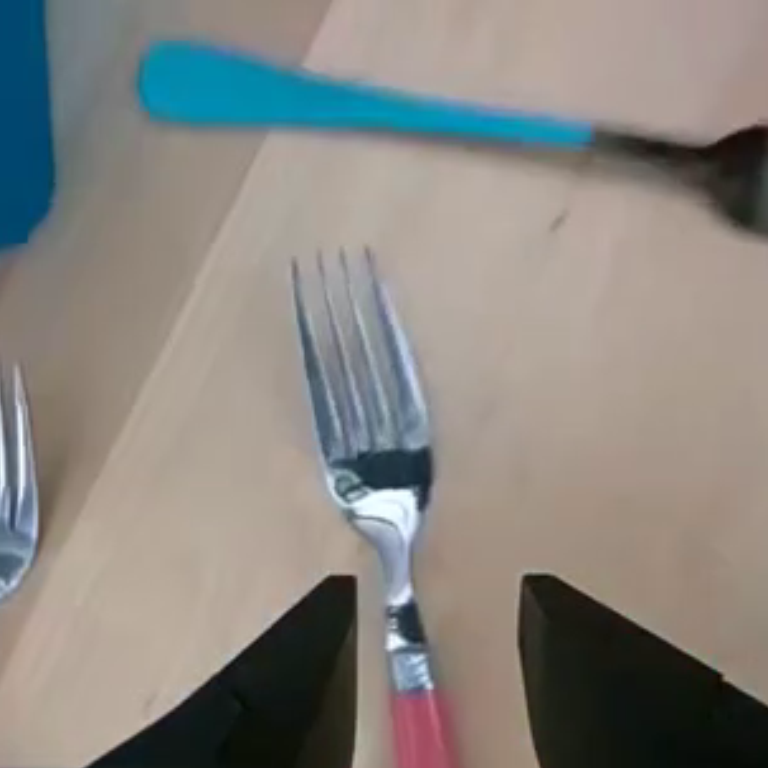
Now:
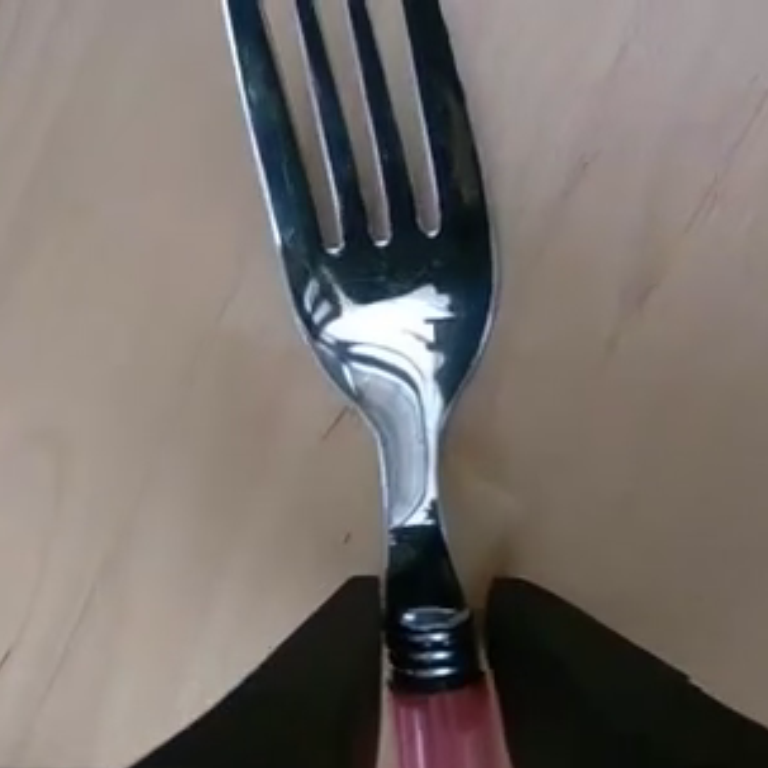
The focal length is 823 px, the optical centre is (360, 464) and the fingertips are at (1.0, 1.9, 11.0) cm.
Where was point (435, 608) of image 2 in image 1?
[409, 644]
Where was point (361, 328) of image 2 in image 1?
[373, 500]
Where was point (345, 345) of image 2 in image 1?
[357, 509]
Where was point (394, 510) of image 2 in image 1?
[389, 597]
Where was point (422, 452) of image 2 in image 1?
[402, 560]
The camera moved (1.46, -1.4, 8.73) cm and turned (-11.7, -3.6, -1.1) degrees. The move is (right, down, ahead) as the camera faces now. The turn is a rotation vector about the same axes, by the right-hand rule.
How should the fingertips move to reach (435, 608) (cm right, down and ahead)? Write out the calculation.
In image 1: (409, 644)
Lens distortion: small
Corrected for the turn = (409, 644) rotated by (11.7, 3.6, 1.1) degrees = (458, 475)
Parallax in y = 475 - 608 = -133 px
Pixels from centre = 475 - 464 = 11 px
Depth = (focal length * move down - pixels from centre * move ahead) / parallax = (823 * (-1.4) - 11 * 8.73) / (-133) = (-1152.2 - 96.03) / (-133) = -1248.23 / (-133) = 9.4 cm
Right of the camera = (x - centre x) * depth / focal length = (435 - 360) * 9.4 / 823 = 0.9 cm
Down from the camera = (y - centre y) * depth / focal length = (608 - 464) * 9.4 / 823 = 1.6 cm
From the fingertips = (right, down, depth) - fingertips = (0.9, 1.6, 9.4) - (1.0, 1.9, 11.0) = (-0.1, -0.3, -1.6) cm
If I closed now, would that point be between the fingertips? yes
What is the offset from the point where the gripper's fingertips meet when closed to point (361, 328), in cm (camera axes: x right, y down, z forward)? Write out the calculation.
In image 1: (373, 500)
Lens distortion: small
Corrected for the turn = (373, 500) rotated by (11.7, 3.6, 1.1) degrees = (426, 331)
Parallax in x = 426 - 361 = 65 px
Pixels from centre = 426 - 360 = 66 px
Depth = (focal length * move right - pixels from centre * move ahead) / parallax = (823 * 1.46 - 66 * 8.73) / 65 = (1201.58 - 576.18) / 65 = 625.4 / 65 = 9.6 cm
Right of the camera = (x - centre x) * depth / focal length = (361 - 360) * 9.6 / 823 = 0.0 cm
Down from the camera = (y - centre y) * depth / focal length = (328 - 464) * 9.6 / 823 = -1.6 cm
From the fingertips = (right, down, depth) - fingertips = (0.0, -1.6, 9.6) - (1.0, 1.9, 11.0) = (-1.0, -3.5, -1.4) cm
If I closed now, would that point be between the fingertips? no
